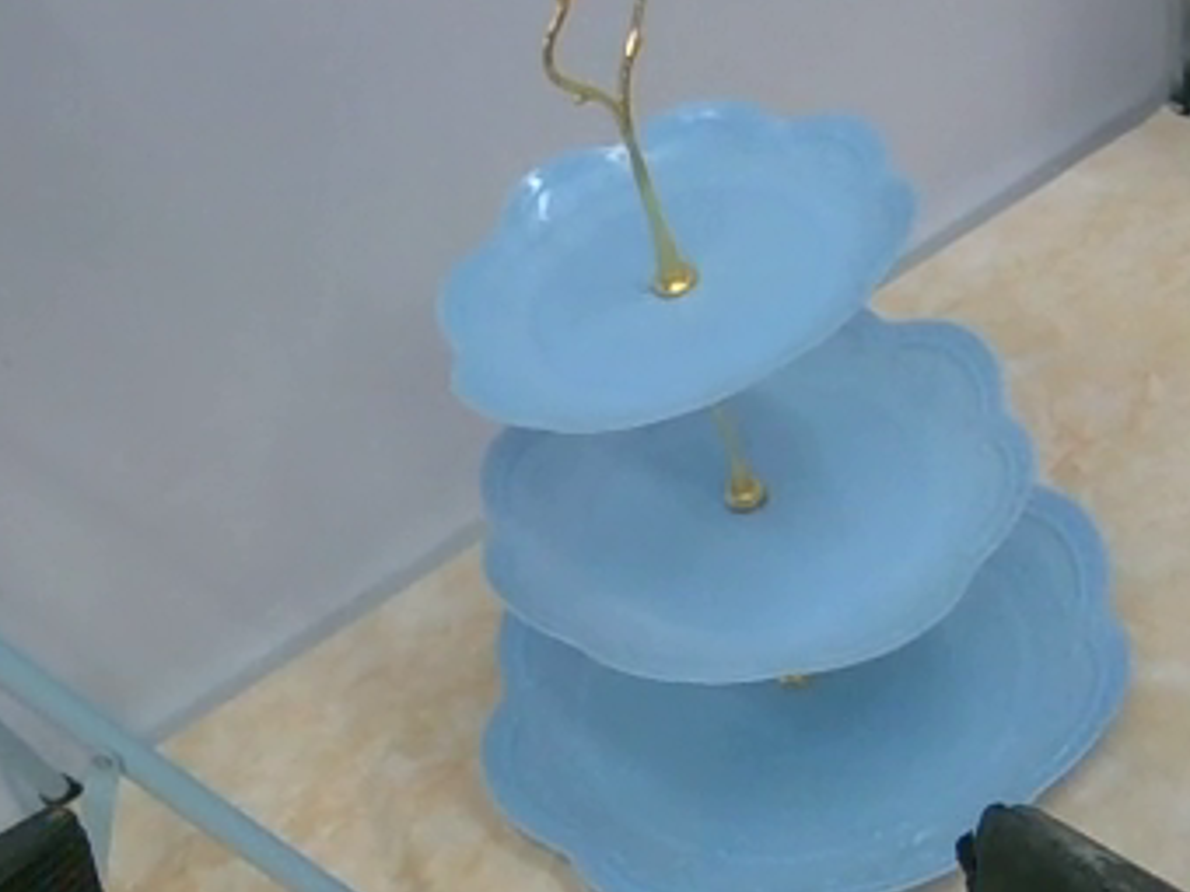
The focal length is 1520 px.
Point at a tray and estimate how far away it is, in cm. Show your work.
Pixel: (698, 592)
Edge pixels: (509, 605), (1024, 435)
Span in the image = √((1024 − 509)² + (605 − 435)²) = 542 px
Physical span ≈ 18.9 cm
Distance from the camera = focal length × physical span / span in the image = 1520 × 18.9 / 542 = 53.0 cm
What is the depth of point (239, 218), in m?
0.655
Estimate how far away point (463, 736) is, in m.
0.668
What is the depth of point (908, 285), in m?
0.792
